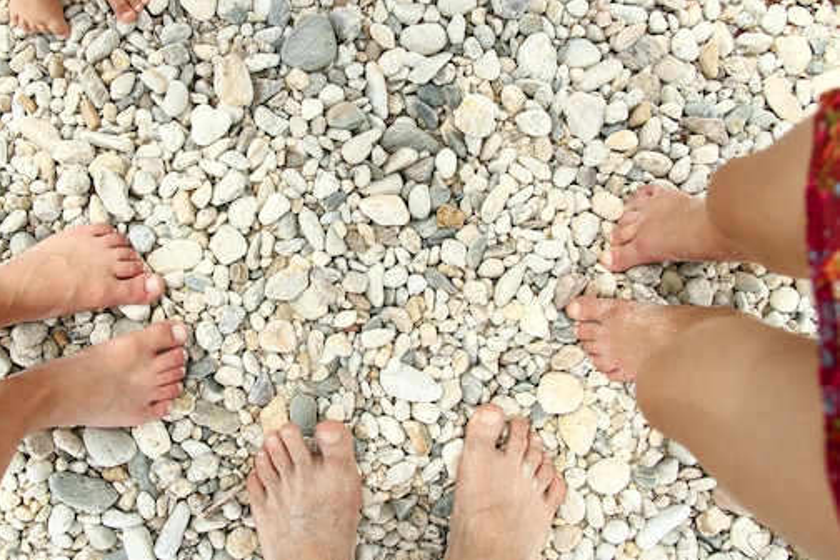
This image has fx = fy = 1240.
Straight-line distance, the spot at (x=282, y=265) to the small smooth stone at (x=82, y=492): 0.35 metres.
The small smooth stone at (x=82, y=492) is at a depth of 1.45 metres.
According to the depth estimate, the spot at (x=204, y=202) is 1.49 metres from the camera.
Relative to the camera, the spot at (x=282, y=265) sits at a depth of 1.49 metres.
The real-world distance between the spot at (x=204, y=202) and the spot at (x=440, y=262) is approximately 0.29 metres.
